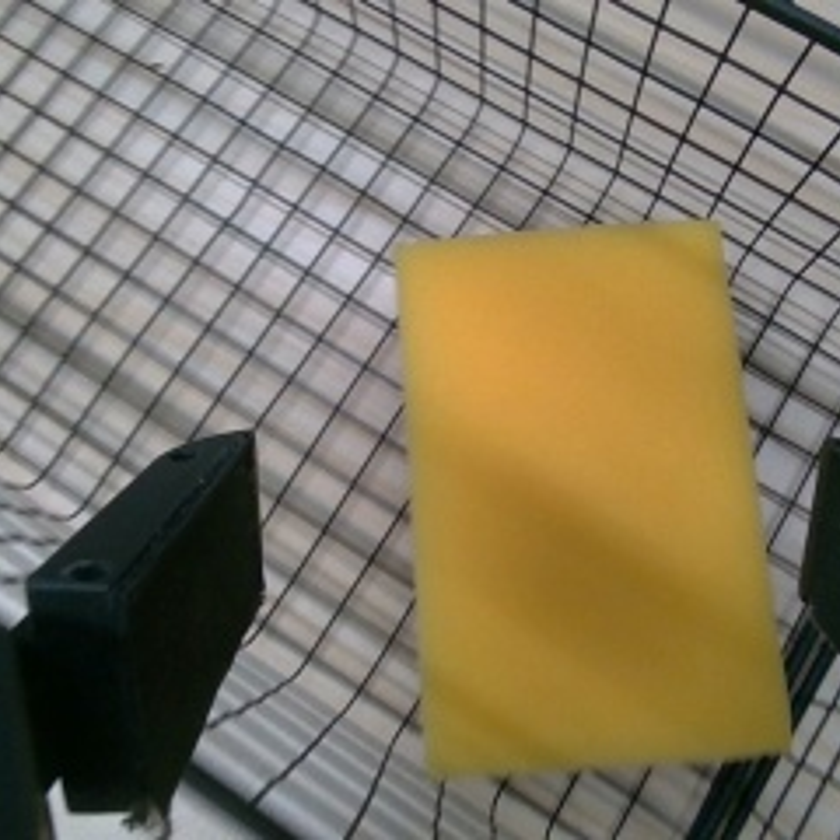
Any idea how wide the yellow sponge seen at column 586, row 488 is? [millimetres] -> 67 millimetres.
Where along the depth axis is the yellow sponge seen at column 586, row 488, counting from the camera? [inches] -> 5.9 inches.
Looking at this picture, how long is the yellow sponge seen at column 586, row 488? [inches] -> 4.2 inches.
